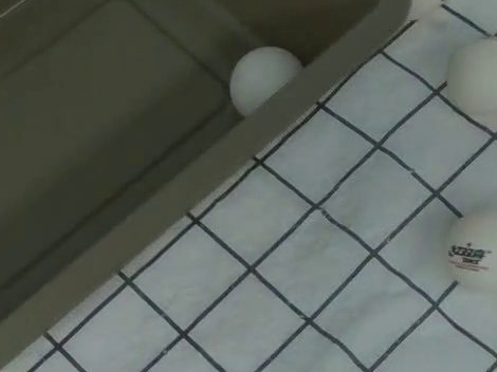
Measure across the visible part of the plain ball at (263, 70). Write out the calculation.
Physical span ≈ 3.8 cm
Endpoints: (231, 99), (287, 50)
Span in the image = √((287 - 231)² + (99 - 50)²) = 74 px
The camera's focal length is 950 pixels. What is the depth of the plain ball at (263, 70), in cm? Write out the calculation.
Distance = focal length × physical span / span in the image = 950 × 3.8 / 74 = 48.8 cm
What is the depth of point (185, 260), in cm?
48.5
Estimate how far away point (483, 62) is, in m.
0.504
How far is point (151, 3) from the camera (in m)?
0.555
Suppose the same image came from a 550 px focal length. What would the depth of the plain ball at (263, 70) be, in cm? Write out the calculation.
Distance = focal length × physical span / span in the image = 550 × 3.8 / 74 = 28.2 cm
